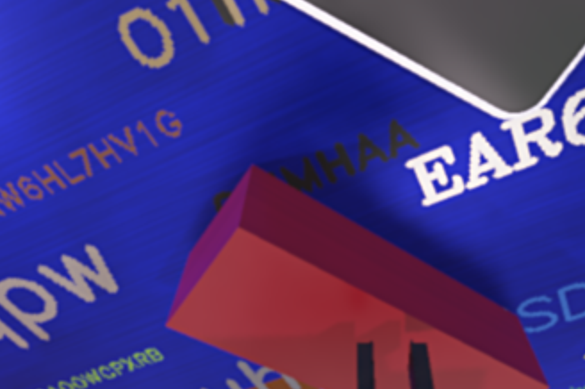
[request] Ignoring left-right and up-down, how far ahead of the fingers along the approach axis is the block?
[reply] 1.0cm
[request] From the fingertips, how far forward (along the gripper axis) is the surface at (204,272)?
[reply] 0.9cm
[request] Which direction, left or right, aligns the end effector with the block?
(A) left (B) right
[reply] (A)
[request] Left or right of the gripper: the surface at (236,363)?
(A) right (B) left
[reply] (B)
